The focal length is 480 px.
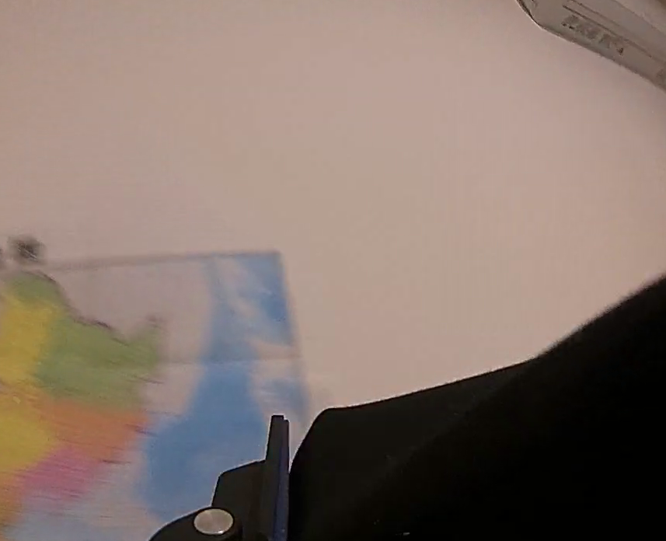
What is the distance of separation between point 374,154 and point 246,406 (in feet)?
0.93

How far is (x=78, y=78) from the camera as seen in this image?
395 millimetres

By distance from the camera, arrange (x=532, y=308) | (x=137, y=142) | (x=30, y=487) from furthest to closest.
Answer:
(x=532, y=308), (x=137, y=142), (x=30, y=487)

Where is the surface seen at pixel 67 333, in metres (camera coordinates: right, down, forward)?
(-0.207, 0.047, 0.334)

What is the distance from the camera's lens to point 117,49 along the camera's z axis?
1.380 feet

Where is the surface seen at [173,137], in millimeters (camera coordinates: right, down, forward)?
(-144, -123, 414)

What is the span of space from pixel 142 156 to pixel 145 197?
41 millimetres

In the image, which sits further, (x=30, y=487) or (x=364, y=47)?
(x=364, y=47)

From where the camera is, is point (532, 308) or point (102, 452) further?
point (532, 308)

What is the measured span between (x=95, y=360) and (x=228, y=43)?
1.153 feet

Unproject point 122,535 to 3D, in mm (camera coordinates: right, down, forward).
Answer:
(-173, 219, 328)

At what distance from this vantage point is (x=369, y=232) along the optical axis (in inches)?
18.09

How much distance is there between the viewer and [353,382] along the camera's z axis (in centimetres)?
40.7

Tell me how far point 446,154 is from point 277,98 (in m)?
0.20

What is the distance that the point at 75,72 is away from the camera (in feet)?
1.30

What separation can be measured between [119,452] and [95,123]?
0.29 metres

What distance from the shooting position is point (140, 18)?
0.44 metres

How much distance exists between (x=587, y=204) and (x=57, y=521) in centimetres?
72.4

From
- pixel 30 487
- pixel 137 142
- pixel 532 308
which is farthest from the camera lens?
pixel 532 308

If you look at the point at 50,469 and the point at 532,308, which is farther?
the point at 532,308

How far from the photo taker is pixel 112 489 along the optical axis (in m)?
0.33

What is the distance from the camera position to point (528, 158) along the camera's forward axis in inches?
23.17

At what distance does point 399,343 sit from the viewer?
43.4 cm
